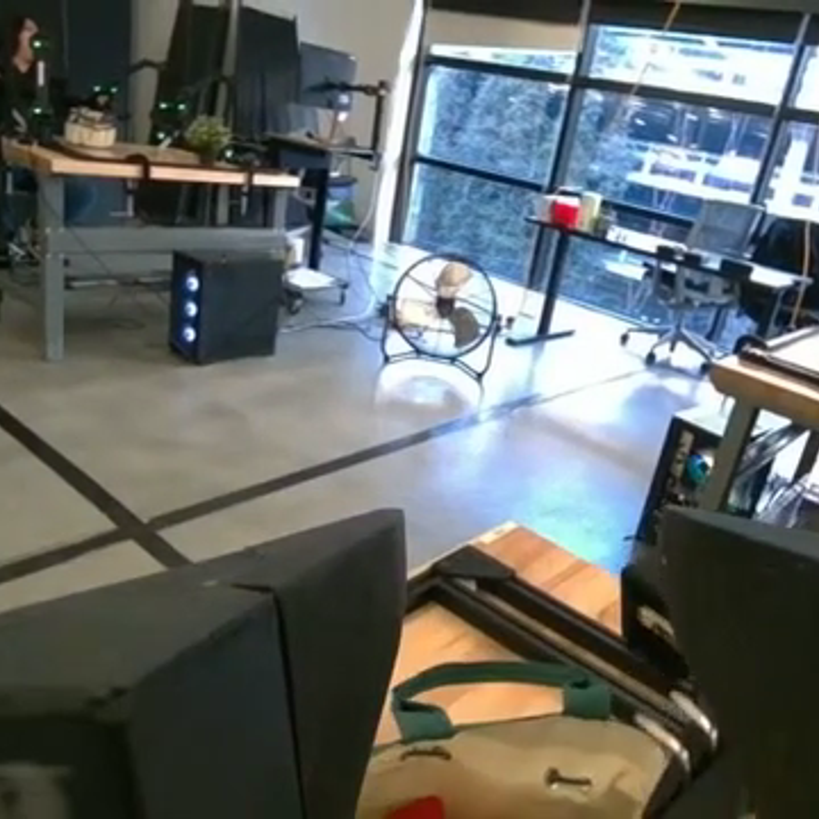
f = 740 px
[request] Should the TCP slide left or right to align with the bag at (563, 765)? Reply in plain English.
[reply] Right for the bag at (563, 765).
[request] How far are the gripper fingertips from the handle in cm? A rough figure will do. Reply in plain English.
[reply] I estimate 30 cm.
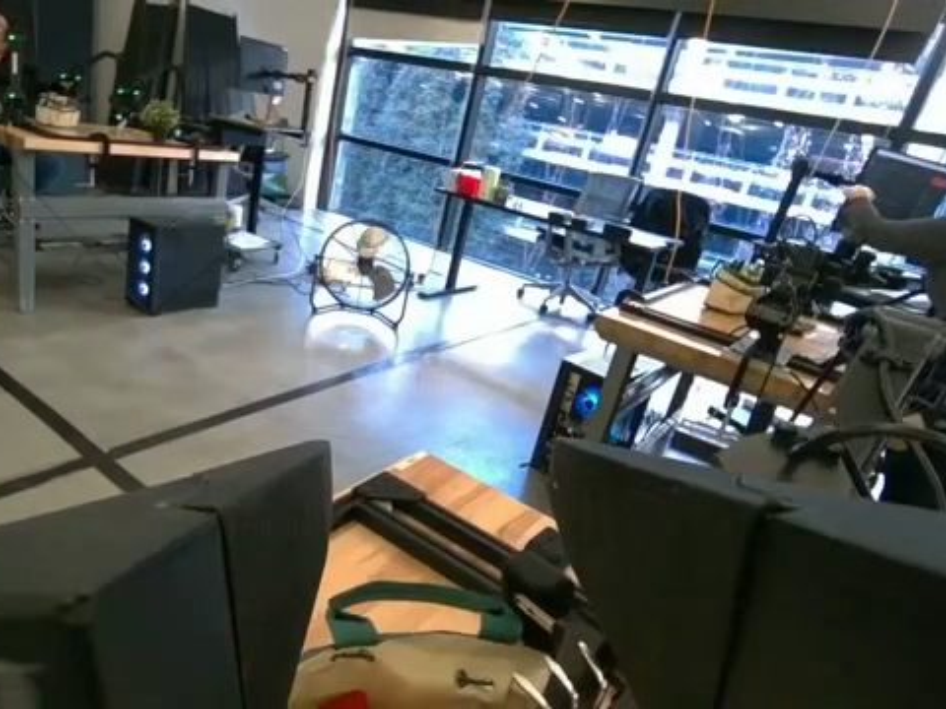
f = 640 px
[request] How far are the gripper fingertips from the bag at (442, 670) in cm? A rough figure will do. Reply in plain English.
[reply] I estimate 29 cm.
